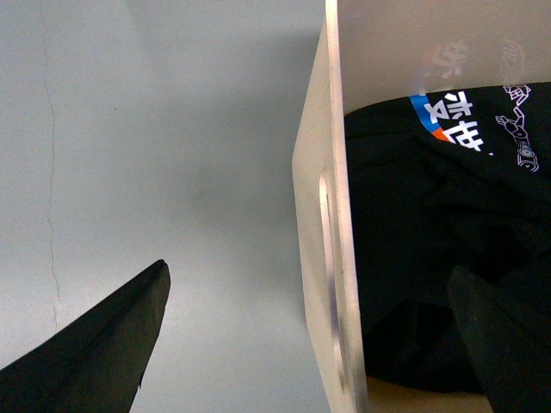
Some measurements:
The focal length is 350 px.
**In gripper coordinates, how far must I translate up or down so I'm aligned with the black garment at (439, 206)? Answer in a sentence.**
Move the gripper 6.7 cm down.

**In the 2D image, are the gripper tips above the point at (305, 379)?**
Yes.

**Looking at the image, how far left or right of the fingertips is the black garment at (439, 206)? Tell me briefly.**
12.2 cm to the right, more or less.

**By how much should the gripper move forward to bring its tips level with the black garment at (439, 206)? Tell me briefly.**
Something like 16.2 cm.

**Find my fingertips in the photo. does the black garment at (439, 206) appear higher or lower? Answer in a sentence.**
In the photo, the black garment at (439, 206) appears higher than the fingertips.

